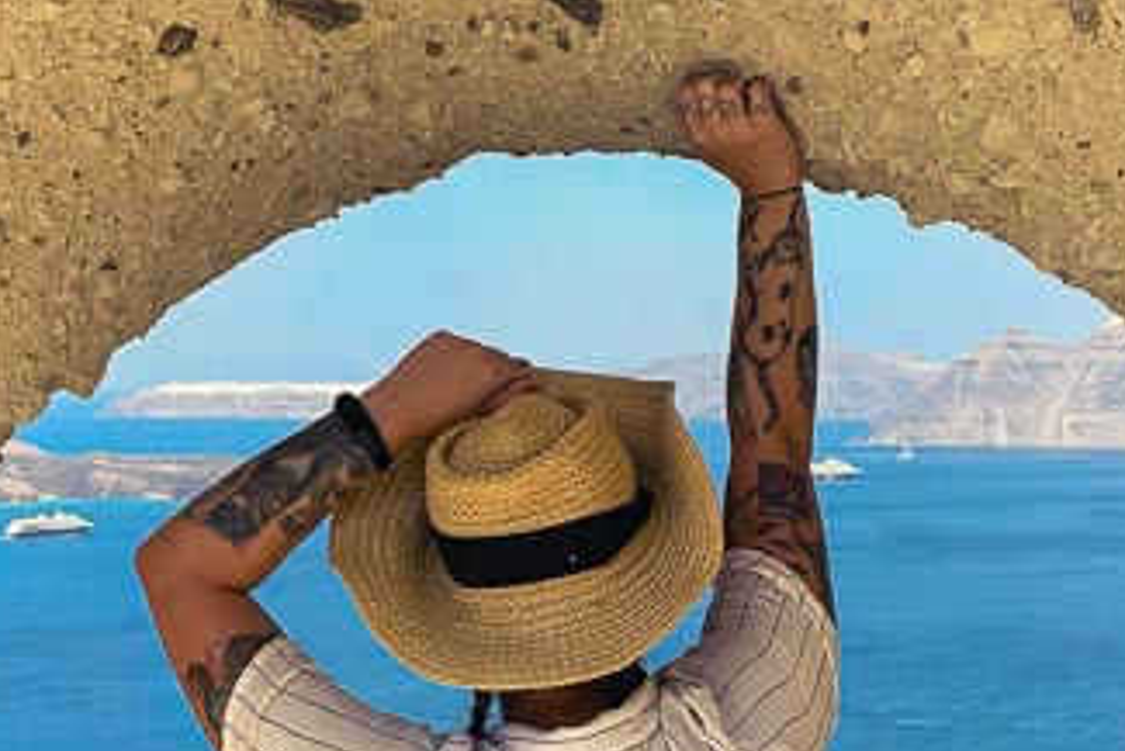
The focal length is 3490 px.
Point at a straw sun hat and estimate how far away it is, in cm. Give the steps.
Position in the image: (534, 534)
Edges: (354, 600), (711, 472)
Apparent size = sqrt((711 - 354)^2 + (600 - 472)^2) = 379 px
Actual size: about 32.3 cm
Distance from the camera = focal length * actual size / apparent size = 3490 * 32.3 / 379 = 297.4 cm
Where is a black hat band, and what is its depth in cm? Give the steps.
Position in the image: (545, 545)
Edges: (444, 565), (649, 517)
Apparent size = sqrt((649 - 444)^2 + (565 - 517)^2) = 211 px
Actual size: about 17.8 cm
Distance from the camera = focal length * actual size / apparent size = 3490 * 17.8 / 211 = 294.4 cm
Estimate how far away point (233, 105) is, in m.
3.234
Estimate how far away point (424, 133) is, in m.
3.389
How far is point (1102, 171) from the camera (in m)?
3.197
